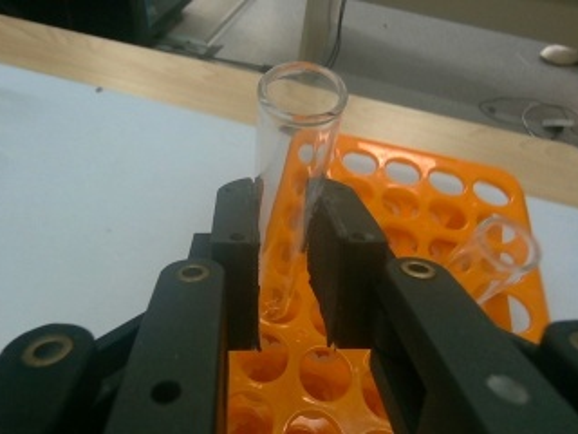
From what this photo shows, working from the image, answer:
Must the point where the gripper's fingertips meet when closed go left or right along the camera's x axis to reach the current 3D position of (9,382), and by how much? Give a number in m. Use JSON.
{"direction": "left", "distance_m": 0.035}

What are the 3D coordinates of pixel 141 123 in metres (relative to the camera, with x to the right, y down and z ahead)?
(-0.109, -0.069, 0.282)

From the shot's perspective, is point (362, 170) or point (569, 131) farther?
point (569, 131)

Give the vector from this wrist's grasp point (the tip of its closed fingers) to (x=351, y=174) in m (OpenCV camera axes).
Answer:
(0.033, -0.028, 0.092)

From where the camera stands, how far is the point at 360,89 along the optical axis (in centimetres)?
159.5

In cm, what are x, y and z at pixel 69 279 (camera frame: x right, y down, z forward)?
(-11.7, 3.3, 20.0)

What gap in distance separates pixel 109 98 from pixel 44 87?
0.181 ft

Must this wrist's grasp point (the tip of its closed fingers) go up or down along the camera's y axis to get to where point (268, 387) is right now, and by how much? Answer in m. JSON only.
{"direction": "down", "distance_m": 0.052}

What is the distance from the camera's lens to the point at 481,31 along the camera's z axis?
204.9 centimetres

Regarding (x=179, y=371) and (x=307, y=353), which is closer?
(x=179, y=371)

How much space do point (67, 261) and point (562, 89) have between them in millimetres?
2105

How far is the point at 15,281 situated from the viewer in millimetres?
194

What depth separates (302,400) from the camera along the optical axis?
0.434 ft

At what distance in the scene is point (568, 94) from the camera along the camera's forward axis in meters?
1.751

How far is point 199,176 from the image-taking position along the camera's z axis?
10.11 inches

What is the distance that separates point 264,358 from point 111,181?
0.166m

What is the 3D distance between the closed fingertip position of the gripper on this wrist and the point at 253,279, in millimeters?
36

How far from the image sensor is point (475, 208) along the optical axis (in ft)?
0.653

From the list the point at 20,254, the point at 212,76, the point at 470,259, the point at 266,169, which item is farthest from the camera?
the point at 212,76

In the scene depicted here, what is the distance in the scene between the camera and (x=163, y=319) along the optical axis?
5.9 cm

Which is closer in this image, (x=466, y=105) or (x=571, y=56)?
(x=466, y=105)

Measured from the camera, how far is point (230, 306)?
79 millimetres

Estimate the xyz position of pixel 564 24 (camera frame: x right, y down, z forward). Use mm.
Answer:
(778, -548, 1184)

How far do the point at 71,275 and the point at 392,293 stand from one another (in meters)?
0.188

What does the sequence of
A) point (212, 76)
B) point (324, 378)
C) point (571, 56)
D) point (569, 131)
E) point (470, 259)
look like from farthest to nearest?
1. point (571, 56)
2. point (569, 131)
3. point (212, 76)
4. point (470, 259)
5. point (324, 378)

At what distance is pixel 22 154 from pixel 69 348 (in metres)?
0.254

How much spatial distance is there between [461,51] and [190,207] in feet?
6.595
